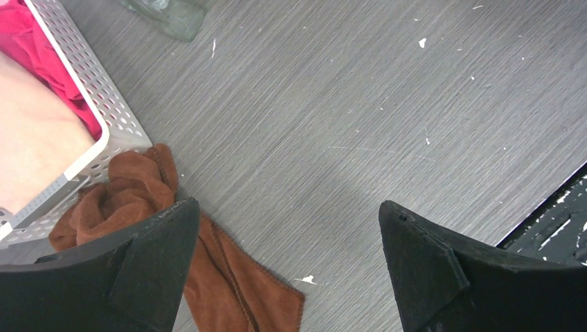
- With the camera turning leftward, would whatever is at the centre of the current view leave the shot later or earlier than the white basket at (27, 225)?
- Earlier.
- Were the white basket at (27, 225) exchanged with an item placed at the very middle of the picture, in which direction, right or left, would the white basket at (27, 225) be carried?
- Right.
